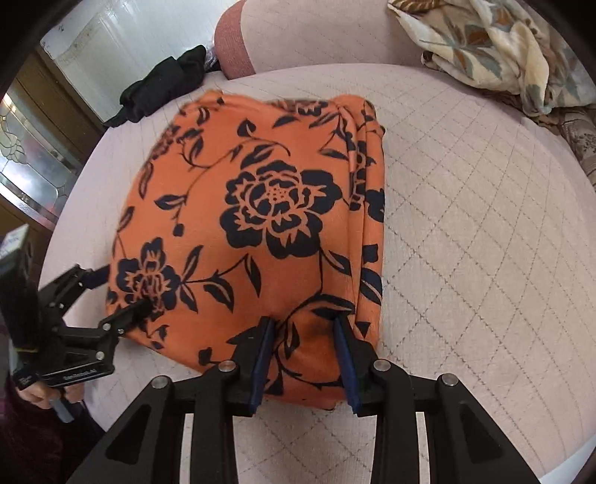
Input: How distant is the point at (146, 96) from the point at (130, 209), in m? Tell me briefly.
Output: 0.431 metres
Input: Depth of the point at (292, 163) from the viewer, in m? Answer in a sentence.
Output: That's 0.120 metres.
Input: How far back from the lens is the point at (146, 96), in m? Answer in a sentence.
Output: It's roughly 0.319 metres from the lens.
